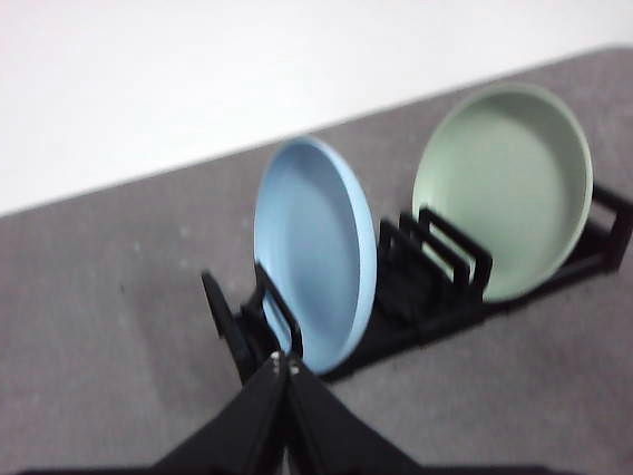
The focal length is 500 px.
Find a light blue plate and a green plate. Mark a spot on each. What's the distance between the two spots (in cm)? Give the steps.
Light blue plate: at (314, 239), depth ≈ 44.7 cm
Green plate: at (505, 172), depth ≈ 48.0 cm
Gap in the image plane ≈ 19.3 cm
Depth gap = 48.0 - 44.7 = 3.3 cm
Straight-line distance = √(gap in the image plane² + depth gap²) = √(19.3² + 3.3²) = 19.6 cm
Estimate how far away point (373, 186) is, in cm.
68.2
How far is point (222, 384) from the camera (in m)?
0.460
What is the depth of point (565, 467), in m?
0.364
